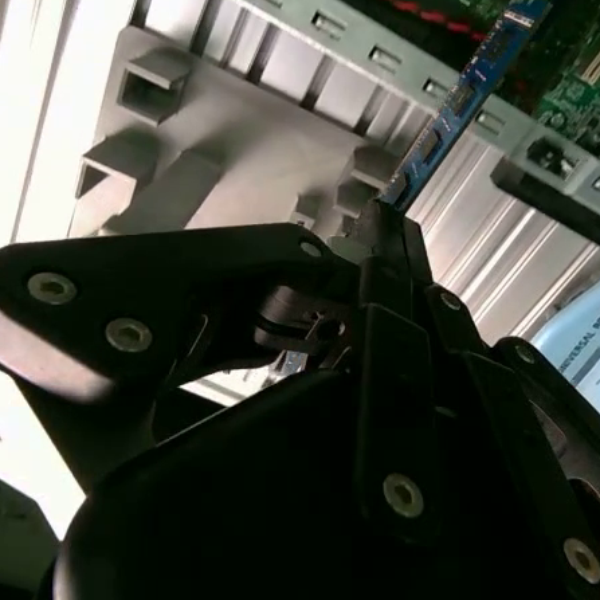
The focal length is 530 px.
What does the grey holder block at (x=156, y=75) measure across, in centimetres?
approximately 3.8 cm
